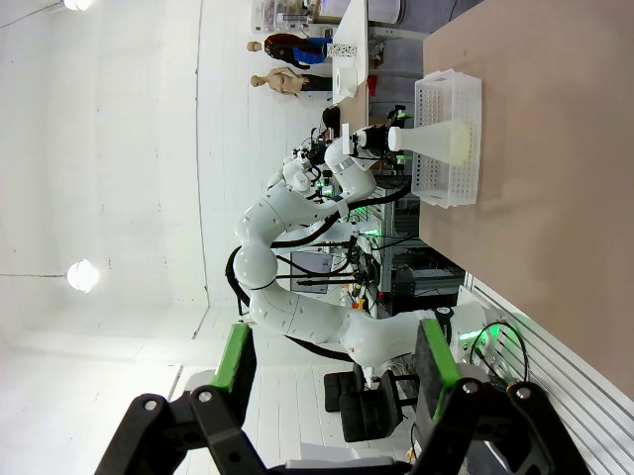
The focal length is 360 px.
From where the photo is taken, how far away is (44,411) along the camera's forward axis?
2.374 m

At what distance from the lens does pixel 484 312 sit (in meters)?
0.890

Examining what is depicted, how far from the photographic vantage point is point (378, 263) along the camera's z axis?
6.474 ft

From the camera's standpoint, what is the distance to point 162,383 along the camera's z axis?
3131 mm

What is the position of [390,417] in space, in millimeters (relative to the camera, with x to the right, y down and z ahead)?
(504, 1237, 2325)

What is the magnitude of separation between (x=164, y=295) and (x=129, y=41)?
11.223 ft

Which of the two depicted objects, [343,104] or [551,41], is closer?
[551,41]

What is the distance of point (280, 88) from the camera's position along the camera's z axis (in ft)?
13.164

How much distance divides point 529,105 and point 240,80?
4.134 meters

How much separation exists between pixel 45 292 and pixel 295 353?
12.407 ft

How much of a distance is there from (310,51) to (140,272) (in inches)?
137.63

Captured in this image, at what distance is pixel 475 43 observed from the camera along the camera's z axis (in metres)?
0.630

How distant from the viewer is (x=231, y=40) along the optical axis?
3818mm

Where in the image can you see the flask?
(435, 140)

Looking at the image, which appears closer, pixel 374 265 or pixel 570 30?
pixel 570 30

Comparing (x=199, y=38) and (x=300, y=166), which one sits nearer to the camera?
(x=300, y=166)

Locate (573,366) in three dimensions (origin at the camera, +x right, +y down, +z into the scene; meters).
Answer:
(0.498, 0.242, 0.554)

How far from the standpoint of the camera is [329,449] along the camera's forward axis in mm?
1316
